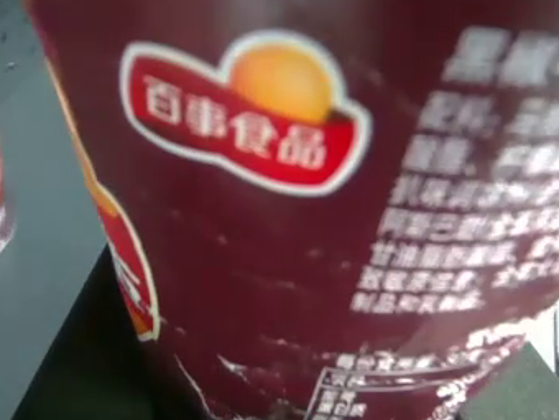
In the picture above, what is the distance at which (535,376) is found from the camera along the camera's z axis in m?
0.08

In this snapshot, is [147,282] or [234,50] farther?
[147,282]

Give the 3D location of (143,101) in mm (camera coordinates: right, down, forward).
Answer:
(-11, -9, 41)

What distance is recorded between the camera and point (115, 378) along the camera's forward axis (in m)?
0.07

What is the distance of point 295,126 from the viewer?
39 mm

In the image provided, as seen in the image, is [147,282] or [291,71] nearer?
[291,71]

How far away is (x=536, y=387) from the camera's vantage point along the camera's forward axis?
0.260ft

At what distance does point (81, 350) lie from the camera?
0.08 m

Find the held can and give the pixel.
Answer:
(362, 195)

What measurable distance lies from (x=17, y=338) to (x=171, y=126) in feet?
0.88

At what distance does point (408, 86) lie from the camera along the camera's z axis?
0.04 meters

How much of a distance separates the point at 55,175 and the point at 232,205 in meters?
0.34

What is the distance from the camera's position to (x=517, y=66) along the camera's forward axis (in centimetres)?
3.6

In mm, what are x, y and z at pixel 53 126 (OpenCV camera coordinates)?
(-168, -62, 383)

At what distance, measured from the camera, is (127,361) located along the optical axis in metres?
0.08
